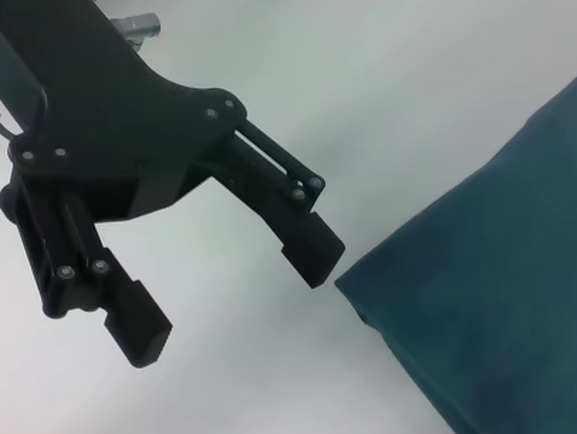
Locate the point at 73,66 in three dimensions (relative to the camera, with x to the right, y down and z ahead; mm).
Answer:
(-69, -48, 271)

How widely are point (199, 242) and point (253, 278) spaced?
51mm

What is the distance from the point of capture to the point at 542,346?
0.320 m

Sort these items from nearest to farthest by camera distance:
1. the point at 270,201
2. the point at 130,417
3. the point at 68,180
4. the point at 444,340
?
the point at 68,180 < the point at 270,201 < the point at 444,340 < the point at 130,417

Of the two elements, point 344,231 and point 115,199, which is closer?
point 115,199

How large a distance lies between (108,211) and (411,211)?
0.575ft

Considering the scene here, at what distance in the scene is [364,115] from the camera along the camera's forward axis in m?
0.460

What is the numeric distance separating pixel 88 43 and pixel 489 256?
18.1 centimetres

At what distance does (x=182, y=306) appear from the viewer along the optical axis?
1.404 ft

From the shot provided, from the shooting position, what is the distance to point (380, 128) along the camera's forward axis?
17.55 inches

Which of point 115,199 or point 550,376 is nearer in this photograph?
point 115,199

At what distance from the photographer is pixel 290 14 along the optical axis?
1.872 feet

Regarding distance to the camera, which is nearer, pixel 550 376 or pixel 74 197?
pixel 74 197

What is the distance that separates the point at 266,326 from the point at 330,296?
33 millimetres

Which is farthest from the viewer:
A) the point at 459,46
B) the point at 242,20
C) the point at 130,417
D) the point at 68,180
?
the point at 242,20

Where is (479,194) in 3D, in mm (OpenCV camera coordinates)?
(83, -10, 378)

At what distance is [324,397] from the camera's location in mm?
352

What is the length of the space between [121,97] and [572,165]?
0.198 m

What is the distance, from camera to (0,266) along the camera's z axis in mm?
530

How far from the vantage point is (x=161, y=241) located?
471 millimetres

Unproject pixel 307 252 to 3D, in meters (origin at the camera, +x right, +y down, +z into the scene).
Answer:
(0.006, 0.012, 0.279)

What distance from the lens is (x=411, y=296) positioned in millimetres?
359

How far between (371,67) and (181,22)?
0.211m
